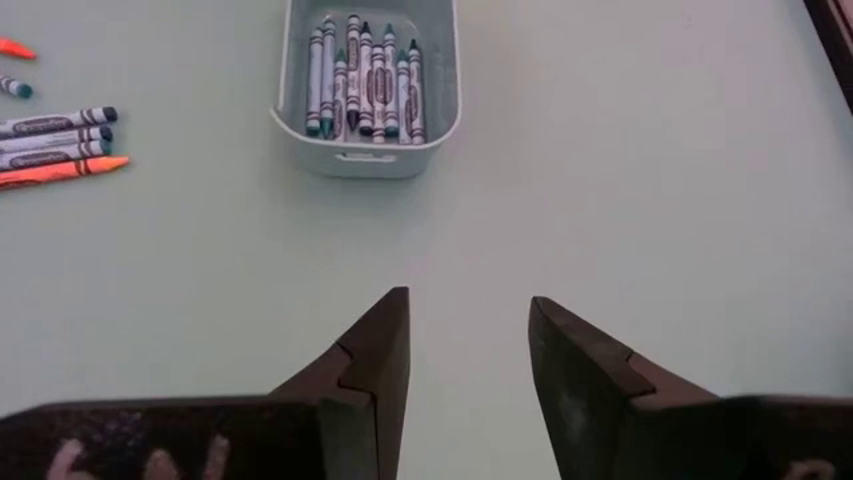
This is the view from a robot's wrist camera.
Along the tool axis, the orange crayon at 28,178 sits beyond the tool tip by 141mm.
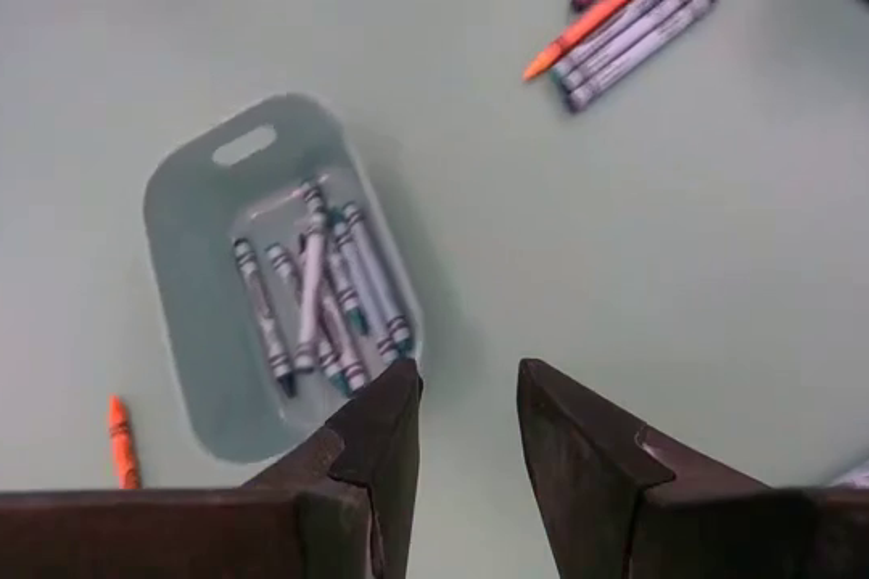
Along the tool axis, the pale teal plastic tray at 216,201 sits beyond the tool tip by 173mm.
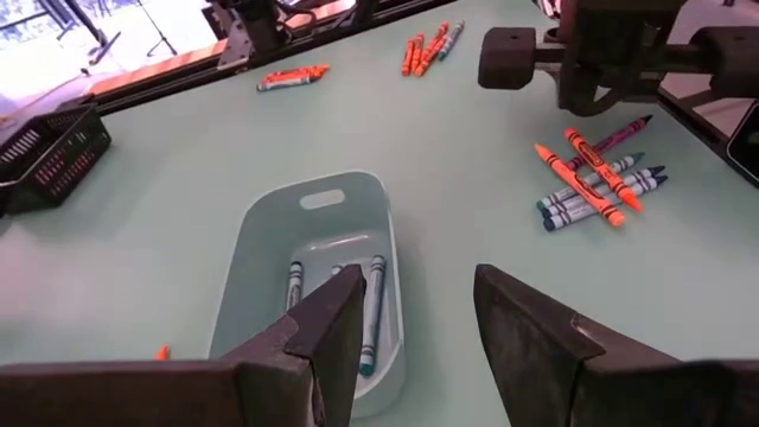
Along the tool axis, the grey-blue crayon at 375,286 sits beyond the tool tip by 135mm.
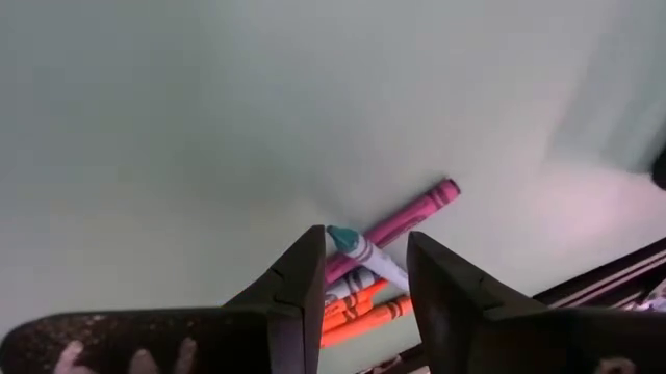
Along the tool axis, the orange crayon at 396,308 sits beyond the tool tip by 45mm.
